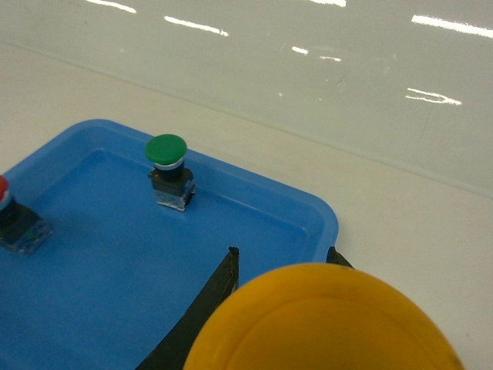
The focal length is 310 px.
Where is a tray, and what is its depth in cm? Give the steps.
Pixel: (125, 261)
Edges: (42, 244), (333, 244)
Size in the image = 333 - 42 = 291 px
Real size: about 27.3 cm
Distance = focal length * real size / size in the image = 310 * 27.3 / 291 = 29.1 cm
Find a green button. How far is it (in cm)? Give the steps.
Pixel: (165, 149)
Edges: (147, 156), (185, 143)
Size in the image = sqrt((185 - 147)^2 + (156 - 143)^2) = 40 px
Real size: about 3.5 cm
Distance = focal length * real size / size in the image = 310 * 3.5 / 40 = 27.1 cm
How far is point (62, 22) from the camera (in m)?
0.51
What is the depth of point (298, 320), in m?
0.06
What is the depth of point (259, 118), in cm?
45.0
